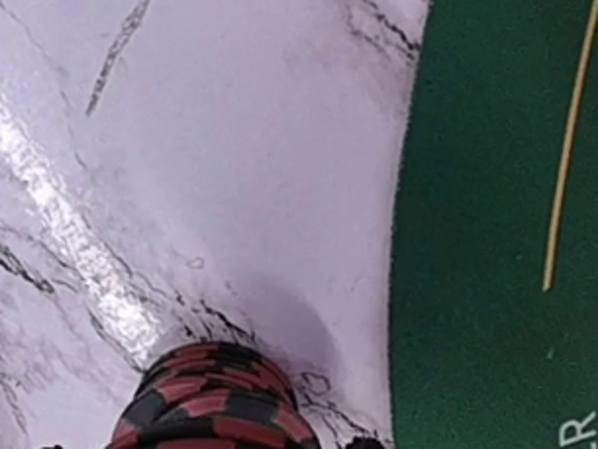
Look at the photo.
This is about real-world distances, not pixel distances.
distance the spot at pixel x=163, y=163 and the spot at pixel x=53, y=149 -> approximately 2.5 centimeters
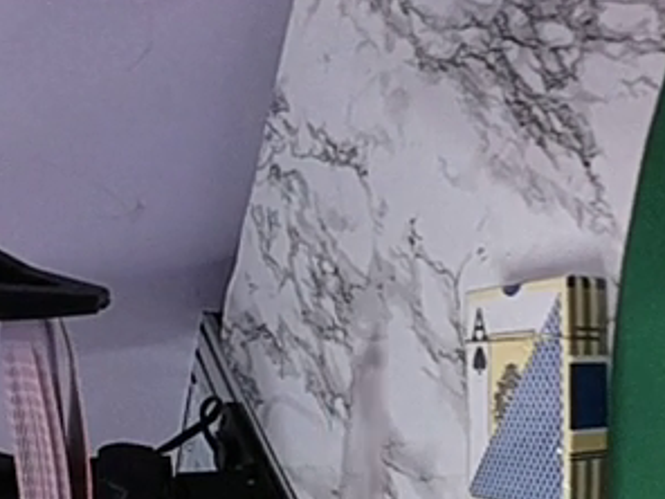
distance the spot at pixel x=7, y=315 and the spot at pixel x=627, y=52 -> approximately 23.6 centimeters
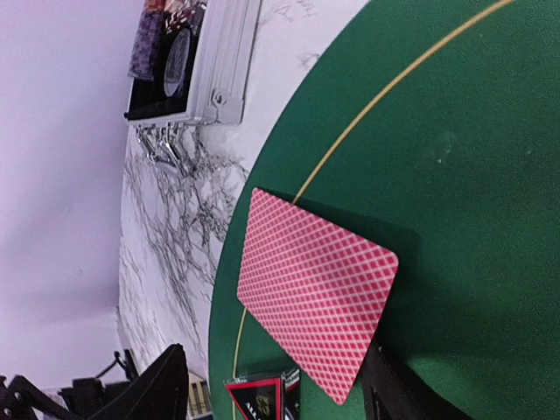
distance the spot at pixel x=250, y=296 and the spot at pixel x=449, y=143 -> approximately 11.7 centimeters
